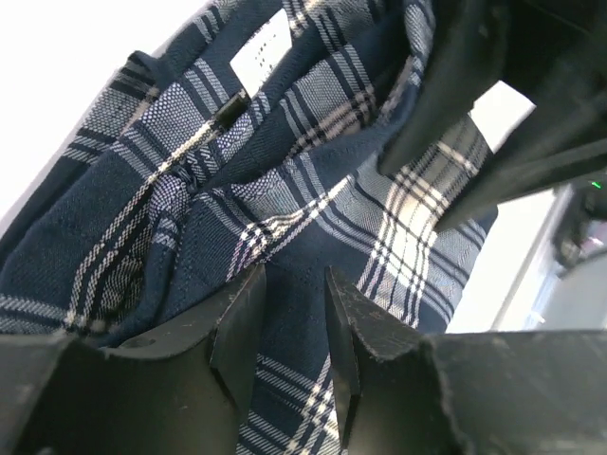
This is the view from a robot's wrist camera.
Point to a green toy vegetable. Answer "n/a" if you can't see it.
n/a
Identify whichever of the surface at (x=83, y=206) and the surface at (x=508, y=113) lies farther from the camera.
surface at (x=508, y=113)
Locate a white label with one point. Answer "n/a" if you can't see it.
(x=261, y=52)
distance from the surface at (x=279, y=435) to the surface at (x=279, y=27)? (in millimetres)
153
